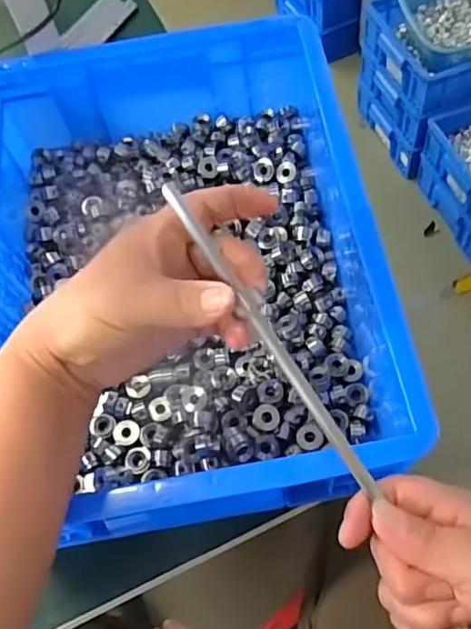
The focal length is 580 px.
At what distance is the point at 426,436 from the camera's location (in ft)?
1.092

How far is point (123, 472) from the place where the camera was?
0.432 meters

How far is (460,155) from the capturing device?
52.95 inches

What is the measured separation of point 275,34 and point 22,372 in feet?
1.266

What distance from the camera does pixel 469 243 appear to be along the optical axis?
1417 millimetres

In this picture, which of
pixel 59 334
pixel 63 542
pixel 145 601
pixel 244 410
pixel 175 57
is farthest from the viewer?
pixel 145 601

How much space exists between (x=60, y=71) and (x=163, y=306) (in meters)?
0.345

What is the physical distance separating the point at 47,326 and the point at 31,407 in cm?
4.3

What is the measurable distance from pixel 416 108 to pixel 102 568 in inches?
51.94

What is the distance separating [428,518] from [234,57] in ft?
1.422

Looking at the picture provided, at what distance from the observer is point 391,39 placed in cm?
141.3

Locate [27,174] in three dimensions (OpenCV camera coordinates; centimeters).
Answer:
(-20.2, -13.5, 58.9)

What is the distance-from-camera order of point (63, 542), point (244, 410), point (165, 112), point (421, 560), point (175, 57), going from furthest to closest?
1. point (165, 112)
2. point (175, 57)
3. point (244, 410)
4. point (63, 542)
5. point (421, 560)

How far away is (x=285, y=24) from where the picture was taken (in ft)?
1.725

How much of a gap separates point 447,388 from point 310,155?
0.950 meters

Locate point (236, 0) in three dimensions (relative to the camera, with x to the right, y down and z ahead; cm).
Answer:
(0.9, -122.7, 235.2)

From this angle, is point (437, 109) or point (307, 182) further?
point (437, 109)

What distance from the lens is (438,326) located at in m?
1.387

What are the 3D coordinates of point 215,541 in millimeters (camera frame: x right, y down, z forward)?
(-15, 169, 427)

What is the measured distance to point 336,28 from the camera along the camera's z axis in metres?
1.738

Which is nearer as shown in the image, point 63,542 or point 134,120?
point 63,542

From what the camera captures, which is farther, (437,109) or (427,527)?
(437,109)

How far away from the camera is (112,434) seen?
0.451 metres
